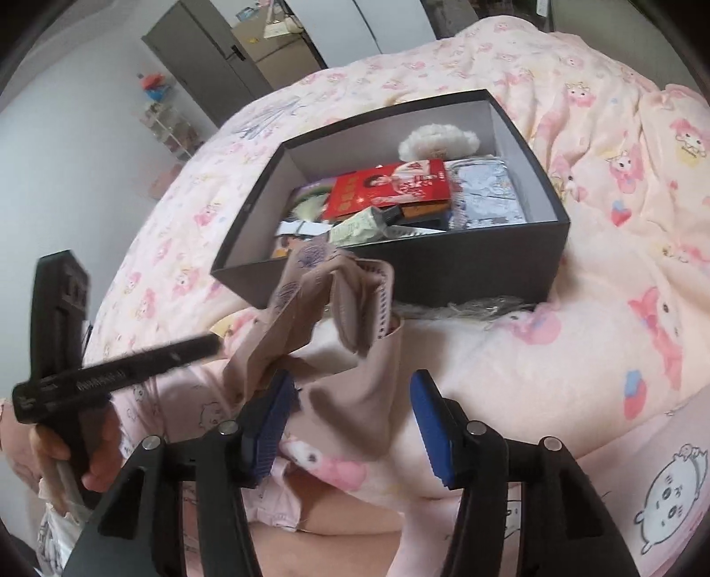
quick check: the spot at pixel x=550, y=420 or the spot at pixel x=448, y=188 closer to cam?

spot at pixel x=550, y=420

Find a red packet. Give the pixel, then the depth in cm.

x=391, y=187, 27.4 cm

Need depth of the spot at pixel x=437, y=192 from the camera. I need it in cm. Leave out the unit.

24.4

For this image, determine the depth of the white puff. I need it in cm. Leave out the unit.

26.5

